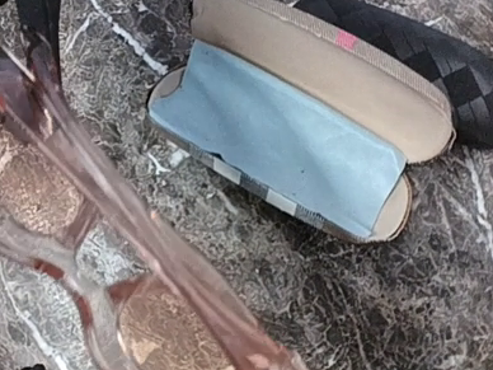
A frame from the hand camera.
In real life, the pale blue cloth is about 13.8cm long.
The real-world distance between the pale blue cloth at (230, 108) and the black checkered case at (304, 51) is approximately 5.8cm.
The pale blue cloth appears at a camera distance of 25.1cm.
